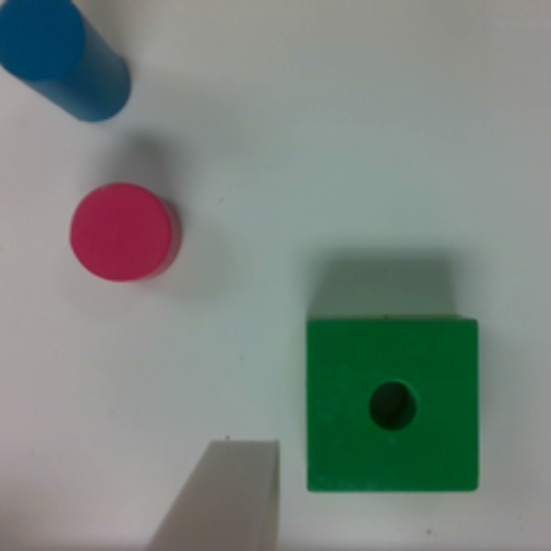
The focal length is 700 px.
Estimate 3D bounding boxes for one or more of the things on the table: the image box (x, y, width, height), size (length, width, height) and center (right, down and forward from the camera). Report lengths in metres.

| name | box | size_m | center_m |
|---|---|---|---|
| green cube | [308, 317, 172, 174] | [0.058, 0.058, 0.032] | [0.040, 0.044, 0.256] |

